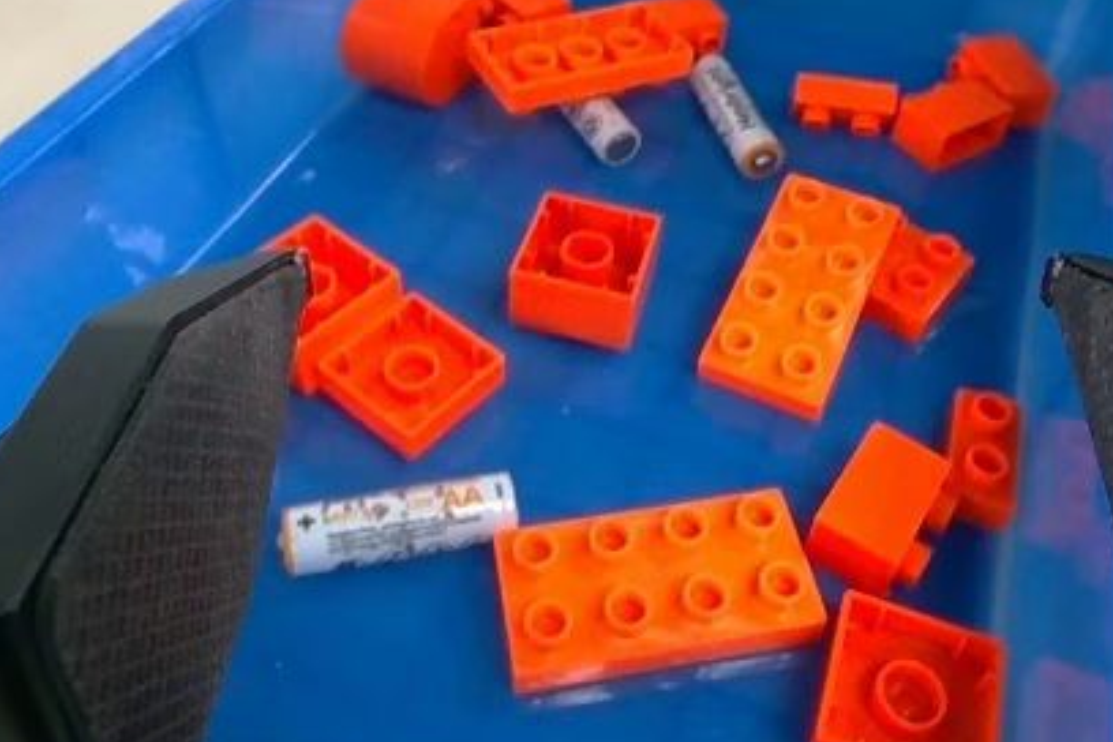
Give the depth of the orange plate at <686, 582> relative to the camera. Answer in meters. 0.198 m
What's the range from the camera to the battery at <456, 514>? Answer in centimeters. 21.3 cm
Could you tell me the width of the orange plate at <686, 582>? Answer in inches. 1.1 in
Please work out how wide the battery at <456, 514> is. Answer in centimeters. 1.4 cm
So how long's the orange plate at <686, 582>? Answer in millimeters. 56 mm
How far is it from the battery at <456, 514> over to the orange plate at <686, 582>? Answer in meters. 0.047 m
